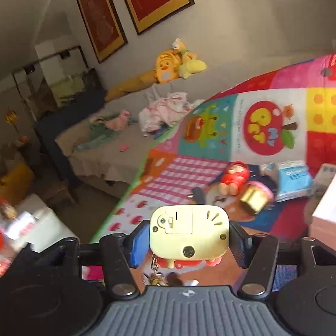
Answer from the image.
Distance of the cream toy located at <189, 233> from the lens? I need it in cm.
12.4
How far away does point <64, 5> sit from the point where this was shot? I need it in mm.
2141
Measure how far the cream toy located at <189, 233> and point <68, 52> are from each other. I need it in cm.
312.0
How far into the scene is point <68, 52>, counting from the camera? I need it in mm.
2439
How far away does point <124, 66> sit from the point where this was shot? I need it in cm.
209.8
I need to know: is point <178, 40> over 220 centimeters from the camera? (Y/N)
N
